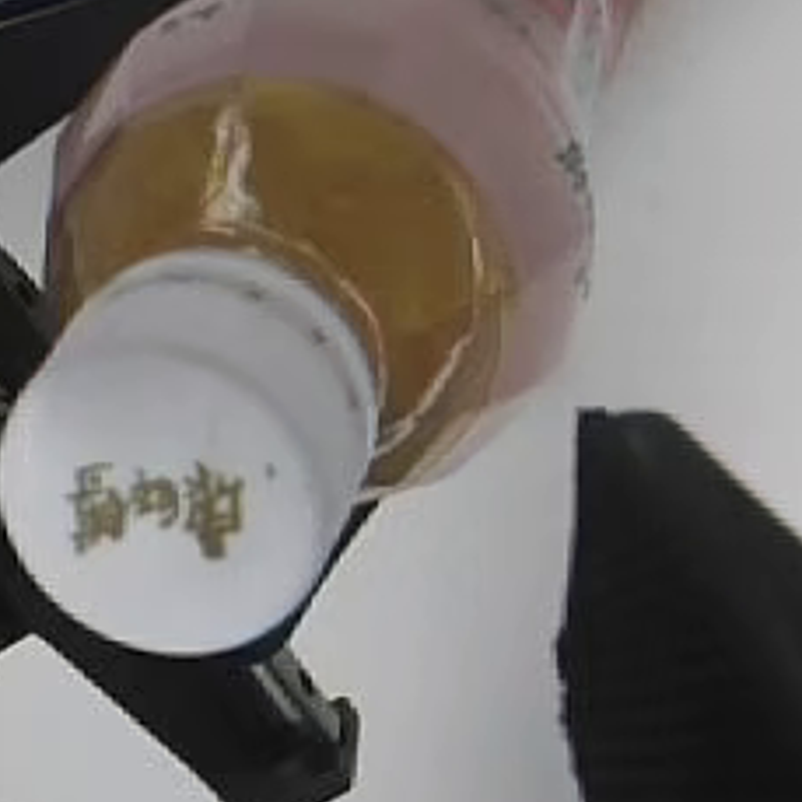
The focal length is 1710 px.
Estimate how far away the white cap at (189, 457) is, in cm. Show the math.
Real size ≈ 3.6 cm
Opposite edges: (80, 617), (306, 288)
Size in the image = √((306 - 80)² + (617 - 288)²) = 399 px
Distance = focal length × real size / size in the image = 1710 × 3.6 / 399 = 15.4 cm
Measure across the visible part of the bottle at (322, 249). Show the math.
Real size ≈ 5.9 cm
Opposite edges: (131, 42), (488, 428)
Size in the image = √((488 - 131)² + (428 - 42)²) = 526 px
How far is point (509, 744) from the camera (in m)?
0.38
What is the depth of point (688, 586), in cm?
9.3
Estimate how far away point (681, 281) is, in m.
0.34
